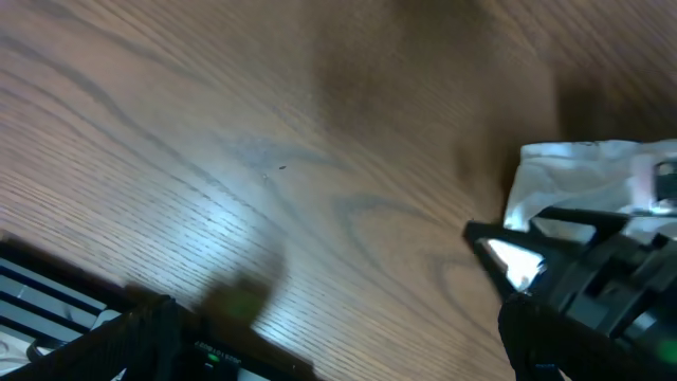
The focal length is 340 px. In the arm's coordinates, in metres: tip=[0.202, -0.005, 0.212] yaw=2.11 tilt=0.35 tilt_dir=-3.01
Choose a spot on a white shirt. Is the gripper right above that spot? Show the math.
White shirt: pixel (577, 181)
Spot straight below the gripper: (304, 193)
Error right in the picture ≈ 0.242 m
Error up in the picture ≈ 0.015 m
Picture right, in the arm's axes = (cos(yaw), sin(yaw)) = (cos(2.11), sin(2.11)) = (-0.513, 0.858)
Picture up, in the arm's axes = (-sin(yaw), cos(yaw)) = (-0.858, -0.513)
Move = error right × picture right + error up × picture up = 0.242 × (-0.513, 0.858) + 0.015 × (-0.858, -0.513) = (-0.137, 0.200) m
New position = tip + move = (0.202, -0.005) + (-0.137, 0.200) = (0.065, 0.195) m
Distance to move = √((-0.137)² + 0.200²) = 0.242 m
Lined up (within 0.02 m)? 0.242 ≥ 0.02, so no
